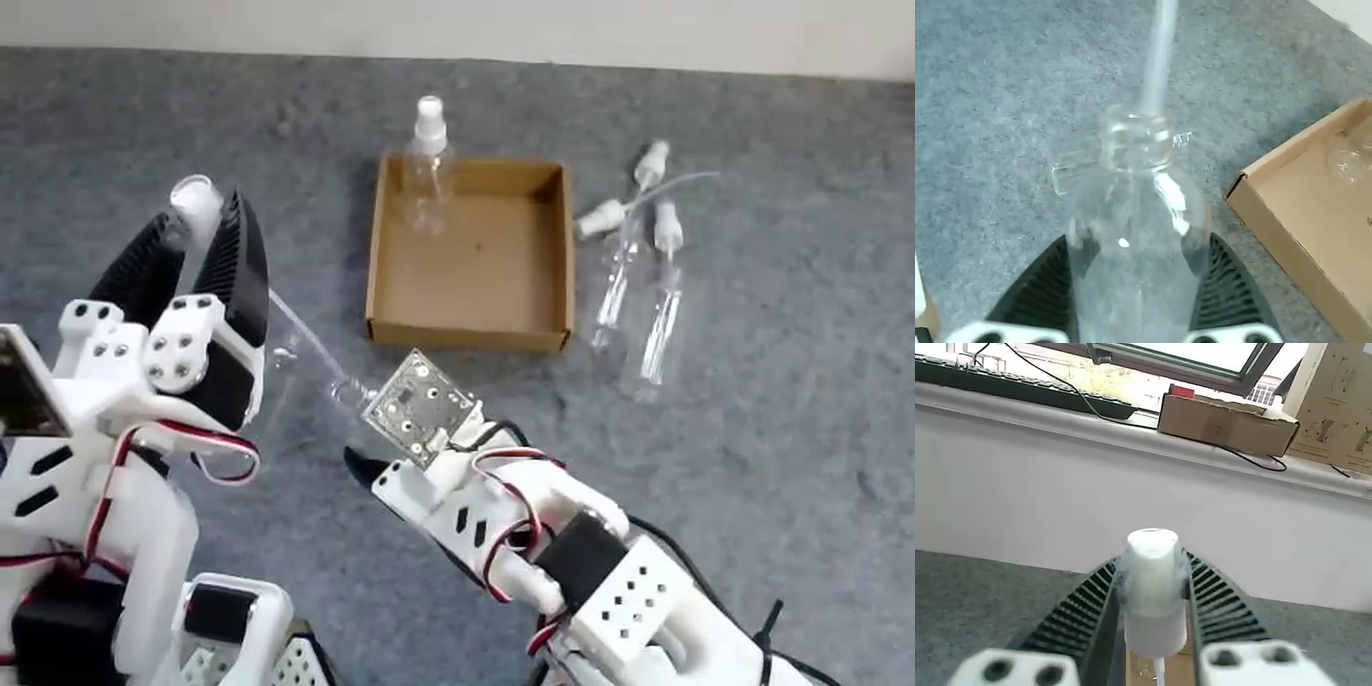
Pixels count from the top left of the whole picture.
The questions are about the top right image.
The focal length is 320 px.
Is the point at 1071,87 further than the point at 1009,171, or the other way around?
the point at 1071,87

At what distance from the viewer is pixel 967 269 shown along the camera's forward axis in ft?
0.68

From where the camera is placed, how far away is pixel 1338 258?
24.0cm

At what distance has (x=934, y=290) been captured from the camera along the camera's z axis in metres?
0.20

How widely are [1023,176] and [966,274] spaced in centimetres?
7.6

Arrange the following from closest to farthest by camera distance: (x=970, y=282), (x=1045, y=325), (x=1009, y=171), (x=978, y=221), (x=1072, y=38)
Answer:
(x=1045, y=325), (x=970, y=282), (x=978, y=221), (x=1009, y=171), (x=1072, y=38)

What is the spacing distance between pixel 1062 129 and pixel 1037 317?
8.13 inches

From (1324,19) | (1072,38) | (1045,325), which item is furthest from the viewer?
(1324,19)

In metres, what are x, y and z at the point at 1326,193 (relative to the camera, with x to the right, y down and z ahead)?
(0.145, 0.018, 0.268)

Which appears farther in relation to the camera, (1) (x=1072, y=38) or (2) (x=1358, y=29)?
(2) (x=1358, y=29)

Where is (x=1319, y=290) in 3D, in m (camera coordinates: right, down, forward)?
(0.108, 0.076, 0.206)

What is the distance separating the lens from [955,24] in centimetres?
31.9

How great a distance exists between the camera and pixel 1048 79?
0.30 meters

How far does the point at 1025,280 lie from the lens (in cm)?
8.8

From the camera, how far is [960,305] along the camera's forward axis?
19.5 centimetres

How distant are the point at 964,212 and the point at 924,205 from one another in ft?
0.09

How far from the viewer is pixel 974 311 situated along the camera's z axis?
7.65 inches

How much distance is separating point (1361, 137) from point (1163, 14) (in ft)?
0.79

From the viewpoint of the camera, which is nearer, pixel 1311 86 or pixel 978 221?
pixel 978 221

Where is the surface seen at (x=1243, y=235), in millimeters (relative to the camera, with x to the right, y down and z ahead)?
(69, 48, 242)

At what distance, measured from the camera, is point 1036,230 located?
0.22m

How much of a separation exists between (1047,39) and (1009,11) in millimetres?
58

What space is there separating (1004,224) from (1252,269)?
177 millimetres
